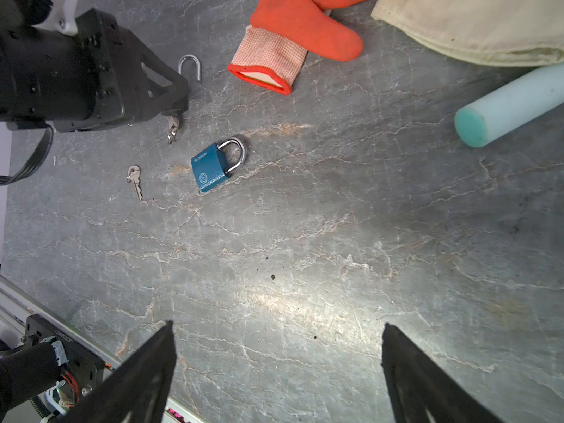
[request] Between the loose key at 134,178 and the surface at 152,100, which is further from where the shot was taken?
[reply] loose key at 134,178
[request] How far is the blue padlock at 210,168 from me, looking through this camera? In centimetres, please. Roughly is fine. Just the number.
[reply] 24
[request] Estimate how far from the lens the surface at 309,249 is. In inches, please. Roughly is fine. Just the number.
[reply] 8
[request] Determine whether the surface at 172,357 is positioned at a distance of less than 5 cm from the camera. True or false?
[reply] False.
